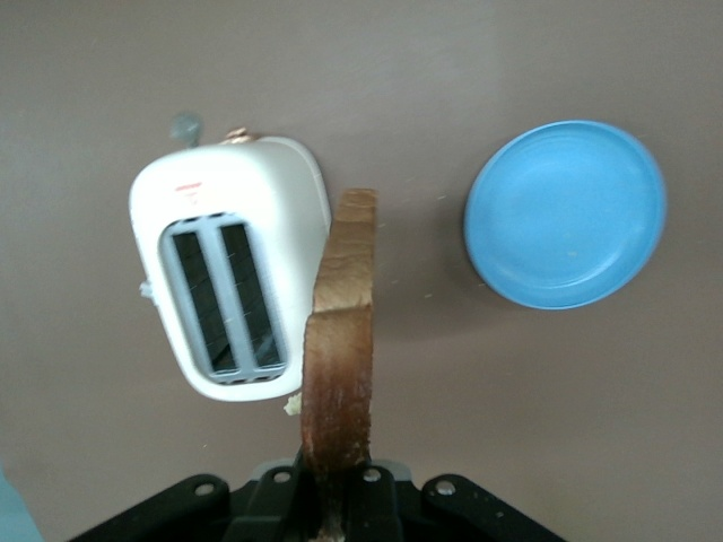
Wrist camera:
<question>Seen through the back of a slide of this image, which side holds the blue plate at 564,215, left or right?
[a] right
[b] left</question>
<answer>[b] left</answer>
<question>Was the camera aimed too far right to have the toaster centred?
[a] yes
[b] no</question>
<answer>[a] yes</answer>
